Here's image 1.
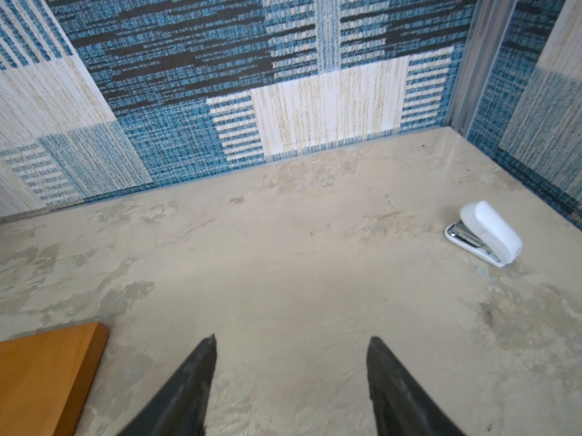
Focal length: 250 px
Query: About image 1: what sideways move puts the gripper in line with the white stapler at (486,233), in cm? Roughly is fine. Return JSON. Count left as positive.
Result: {"left_cm": -19}
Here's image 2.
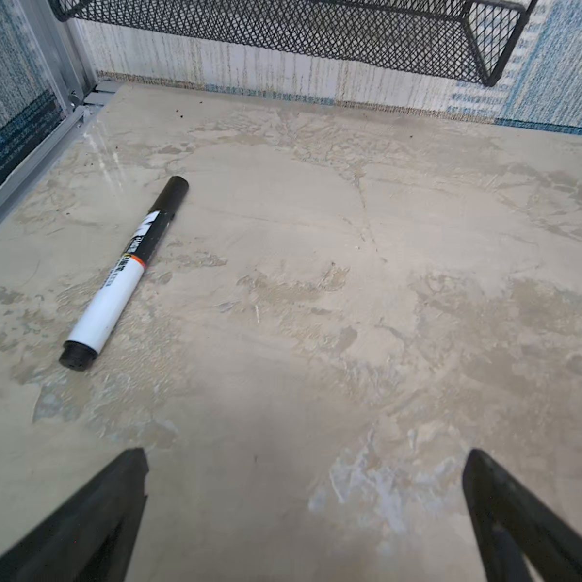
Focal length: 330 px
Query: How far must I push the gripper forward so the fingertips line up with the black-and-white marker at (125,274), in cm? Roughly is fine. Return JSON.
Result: {"estimate_cm": 11}
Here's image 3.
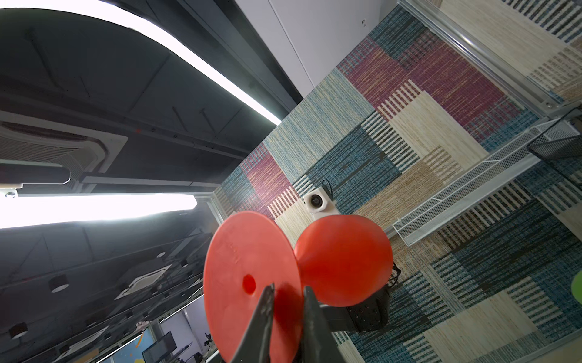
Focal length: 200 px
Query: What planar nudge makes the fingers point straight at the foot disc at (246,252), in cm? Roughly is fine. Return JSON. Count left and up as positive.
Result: {"left_cm": 2, "up_cm": 1}
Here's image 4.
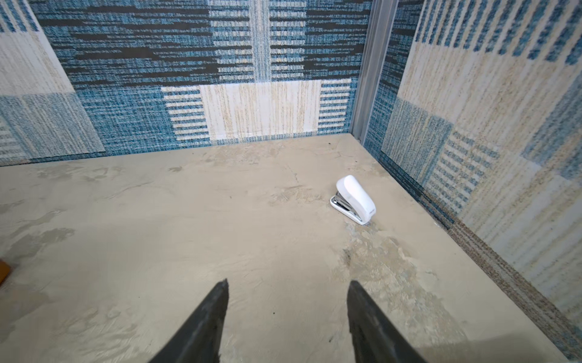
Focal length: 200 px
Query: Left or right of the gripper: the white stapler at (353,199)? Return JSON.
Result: {"estimate": "right"}
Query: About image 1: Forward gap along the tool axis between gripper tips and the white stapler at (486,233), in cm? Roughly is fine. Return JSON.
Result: {"estimate_cm": 14}
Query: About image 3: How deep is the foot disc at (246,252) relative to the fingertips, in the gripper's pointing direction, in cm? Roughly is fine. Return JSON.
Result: {"estimate_cm": 2}
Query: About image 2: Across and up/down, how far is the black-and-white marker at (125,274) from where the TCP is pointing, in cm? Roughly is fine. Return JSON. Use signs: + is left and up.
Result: {"left_cm": 10, "up_cm": 1}
